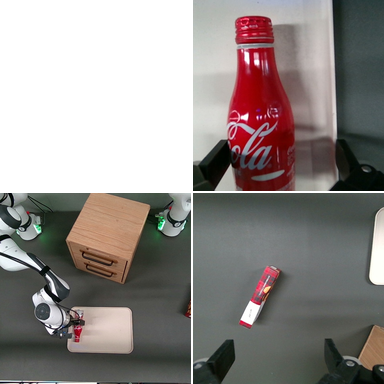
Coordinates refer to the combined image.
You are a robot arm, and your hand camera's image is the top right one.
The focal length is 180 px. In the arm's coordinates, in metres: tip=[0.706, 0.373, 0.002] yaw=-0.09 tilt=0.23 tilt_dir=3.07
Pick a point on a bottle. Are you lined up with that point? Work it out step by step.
Bottle: pixel (260, 123)
Where the gripper would land: (281, 142)
Gap right in the image ~ -0.003 m
Gap up in the image ~ 0.031 m
Image right, in the arm's axes = (cos(yaw), sin(yaw)) = (cos(-0.09), sin(-0.09)) = (0.996, -0.090)
Image up, in the arm's axes = (-sin(yaw), cos(yaw)) = (0.090, 0.996)
Move = gap right * image right + gap up * image up = -0.003 * (0.996, -0.090) + 0.031 * (0.090, 0.996) = (0.000, 0.031) m
Target = tip + move = (0.706, 0.373) + (0.000, 0.031) = (0.706, 0.404) m
Distance to move = sqrt(0.000**2 + 0.031**2) = 0.031 m
Lined up (within 0.02 m)? 0.031 >= 0.02, so no
